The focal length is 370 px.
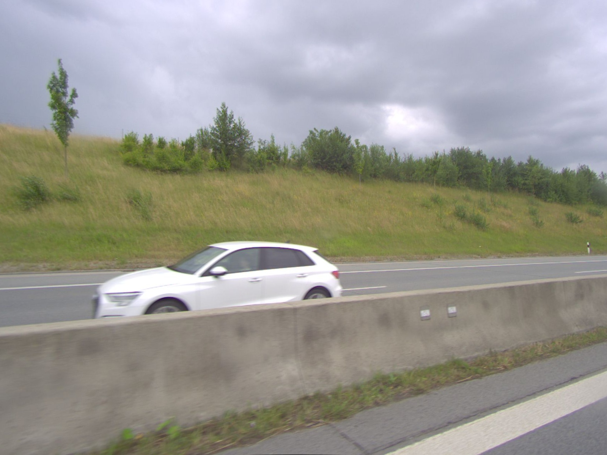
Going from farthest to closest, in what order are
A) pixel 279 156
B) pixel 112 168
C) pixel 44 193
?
pixel 279 156, pixel 112 168, pixel 44 193

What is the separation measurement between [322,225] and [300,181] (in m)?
10.1

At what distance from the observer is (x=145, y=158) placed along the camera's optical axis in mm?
27351

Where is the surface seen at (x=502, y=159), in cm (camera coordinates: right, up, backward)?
(3124, 1028, -5924)

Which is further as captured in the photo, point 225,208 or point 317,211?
point 317,211

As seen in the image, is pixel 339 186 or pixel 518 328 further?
pixel 339 186

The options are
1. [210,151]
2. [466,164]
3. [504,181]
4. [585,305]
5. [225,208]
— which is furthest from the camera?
[504,181]

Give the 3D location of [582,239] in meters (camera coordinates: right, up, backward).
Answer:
(29.74, -1.17, -40.23)

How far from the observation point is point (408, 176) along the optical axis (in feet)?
155

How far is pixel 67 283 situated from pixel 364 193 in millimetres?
28418

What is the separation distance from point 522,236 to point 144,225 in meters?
32.8

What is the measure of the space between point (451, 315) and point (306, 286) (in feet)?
8.91

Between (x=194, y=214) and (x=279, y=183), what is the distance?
11.7 m

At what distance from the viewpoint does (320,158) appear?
136ft

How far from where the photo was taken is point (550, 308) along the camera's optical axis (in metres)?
5.66

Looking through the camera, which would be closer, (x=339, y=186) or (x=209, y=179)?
(x=209, y=179)

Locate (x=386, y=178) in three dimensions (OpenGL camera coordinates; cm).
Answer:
(980, 560, -4420)

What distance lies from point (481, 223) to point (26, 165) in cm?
3580

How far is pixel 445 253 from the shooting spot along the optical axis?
25.7m

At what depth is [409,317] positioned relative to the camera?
13.6 feet

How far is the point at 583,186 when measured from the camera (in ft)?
203

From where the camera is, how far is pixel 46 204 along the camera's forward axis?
61.2 feet

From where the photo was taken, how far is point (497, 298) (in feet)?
16.5
